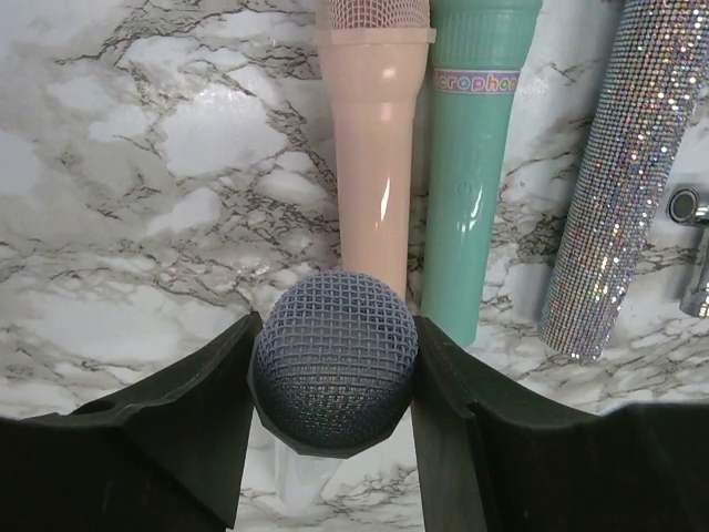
Query: if the fingers only open to 0.1 m, is the microphone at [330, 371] narrow enough for them? Answer yes or no.
Result: Yes.
Query: To bring the glitter mic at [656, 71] to the microphone, should the robot move it toward the left or the right side of the image?
Result: Left.
Query: From the camera's point of view, does the microphone need to move closer or farther to get to the glitter mic?
Result: Farther.
